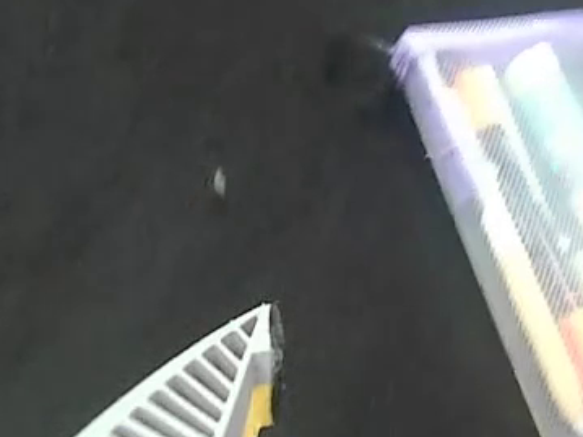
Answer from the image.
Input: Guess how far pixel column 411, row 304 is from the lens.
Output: 0.272 metres
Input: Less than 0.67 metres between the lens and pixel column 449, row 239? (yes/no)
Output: yes
